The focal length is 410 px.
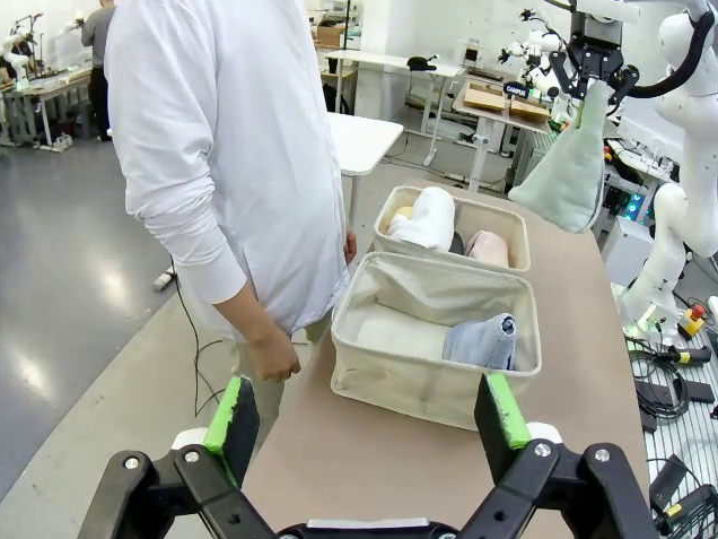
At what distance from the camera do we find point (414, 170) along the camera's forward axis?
3480 mm

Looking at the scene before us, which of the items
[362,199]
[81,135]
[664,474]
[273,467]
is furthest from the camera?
[81,135]

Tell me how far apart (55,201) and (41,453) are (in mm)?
2196

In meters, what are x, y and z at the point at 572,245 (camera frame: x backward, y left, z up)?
(-1.009, -0.581, 0.066)

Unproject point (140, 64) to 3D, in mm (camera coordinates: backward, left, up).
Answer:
(-395, 258, 243)

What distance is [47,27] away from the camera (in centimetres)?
301.2

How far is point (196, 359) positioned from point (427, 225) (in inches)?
50.62

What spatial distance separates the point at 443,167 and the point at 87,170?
3182mm

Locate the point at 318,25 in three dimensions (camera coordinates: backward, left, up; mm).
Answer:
(-3569, 395, 2429)

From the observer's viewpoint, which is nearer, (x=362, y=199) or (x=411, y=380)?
(x=411, y=380)

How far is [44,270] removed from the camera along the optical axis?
194.8cm

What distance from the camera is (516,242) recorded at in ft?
2.672

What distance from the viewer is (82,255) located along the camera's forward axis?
2.078 m

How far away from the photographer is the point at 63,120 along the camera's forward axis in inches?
132.42

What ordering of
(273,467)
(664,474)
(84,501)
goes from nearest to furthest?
(273,467)
(664,474)
(84,501)

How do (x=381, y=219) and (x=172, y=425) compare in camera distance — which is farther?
(x=172, y=425)

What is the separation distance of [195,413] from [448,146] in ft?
11.664

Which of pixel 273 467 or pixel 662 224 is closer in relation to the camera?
pixel 273 467

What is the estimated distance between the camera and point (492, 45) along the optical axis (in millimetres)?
3831

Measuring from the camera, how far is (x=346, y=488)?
47.1 centimetres

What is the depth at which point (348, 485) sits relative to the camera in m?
0.475

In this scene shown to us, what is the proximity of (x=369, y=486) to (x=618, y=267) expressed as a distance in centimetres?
236.0

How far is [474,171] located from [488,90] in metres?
0.534
